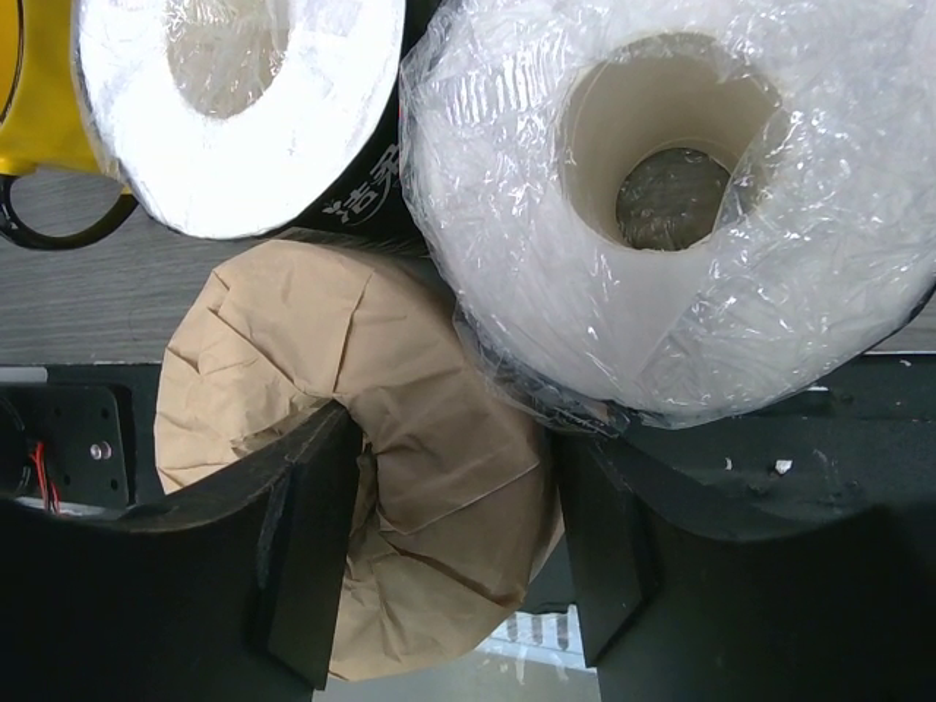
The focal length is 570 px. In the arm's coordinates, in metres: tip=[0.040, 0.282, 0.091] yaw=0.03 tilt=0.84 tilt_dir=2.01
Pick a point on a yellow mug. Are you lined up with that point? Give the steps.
Yellow mug: pixel (40, 117)
Going straight down, the gripper lands at: (459, 419)
Error right in the picture ≈ -0.166 m
Error up in the picture ≈ 0.093 m
Picture right, in the arm's axes = (cos(yaw), sin(yaw)) = (cos(0.03), sin(0.03)) = (1.000, 0.030)
Picture up, in the arm's axes = (-sin(yaw), cos(yaw)) = (-0.030, 1.000)
Move = error right × picture right + error up × picture up = -0.166 × (1.000, 0.030) + 0.093 × (-0.030, 1.000) = (-0.169, 0.088) m
New position = tip + move = (0.040, 0.282) + (-0.169, 0.088) = (-0.129, 0.370) m
Length of the move = √((-0.169)² + 0.088²) = 0.191 m
Lined up (within 0.02 m)? 0.191 ≥ 0.02, so no
